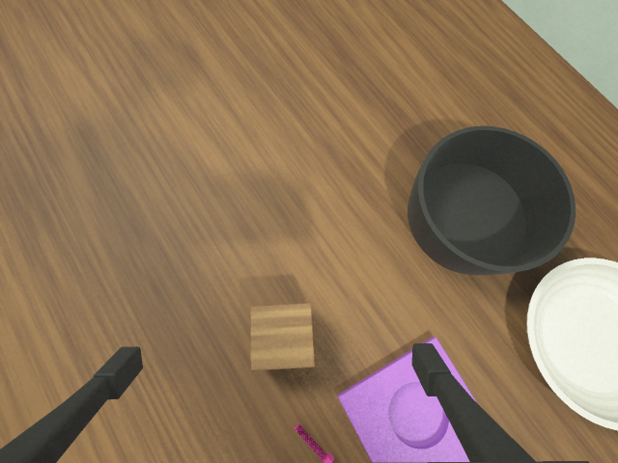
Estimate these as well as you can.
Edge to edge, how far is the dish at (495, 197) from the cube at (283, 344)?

Roughly 0.092 meters

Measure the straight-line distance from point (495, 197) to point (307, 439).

Roughly 0.227 meters

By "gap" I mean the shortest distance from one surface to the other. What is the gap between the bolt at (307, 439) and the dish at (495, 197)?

Roughly 0.147 meters

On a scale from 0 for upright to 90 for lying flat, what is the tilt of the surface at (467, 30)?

Roughly 90 degrees

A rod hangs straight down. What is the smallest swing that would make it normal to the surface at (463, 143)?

Roughly 84 degrees

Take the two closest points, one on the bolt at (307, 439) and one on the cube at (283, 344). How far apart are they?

Roughly 0.036 meters

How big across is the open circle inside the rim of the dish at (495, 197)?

Roughly 0.099 meters

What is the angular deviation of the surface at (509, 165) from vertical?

Roughly 9 degrees

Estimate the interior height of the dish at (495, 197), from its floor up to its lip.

Roughly 0.040 meters

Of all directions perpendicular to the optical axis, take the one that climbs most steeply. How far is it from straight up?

Roughly 73 degrees

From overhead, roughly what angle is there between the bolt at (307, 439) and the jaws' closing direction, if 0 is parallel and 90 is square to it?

Roughly 46 degrees

